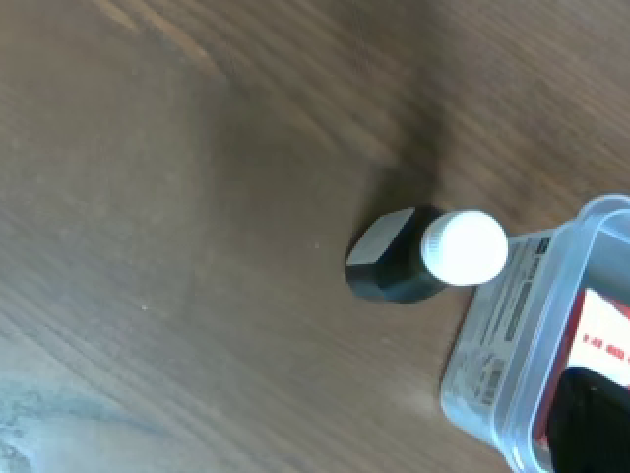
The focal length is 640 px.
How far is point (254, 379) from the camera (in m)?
0.35
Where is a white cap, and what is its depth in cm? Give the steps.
Position in the image: (465, 237)
Opposite edges: (422, 248), (506, 248)
Size in the image = 506 - 422 = 84 px
Actual size ≈ 3.3 cm
Depth = focal length · actual size / size in the image = 640 · 3.3 / 84 = 25.1 cm
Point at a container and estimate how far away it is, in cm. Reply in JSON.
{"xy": [627, 253], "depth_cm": 31.9}
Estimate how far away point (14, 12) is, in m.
0.36
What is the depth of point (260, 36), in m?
0.38
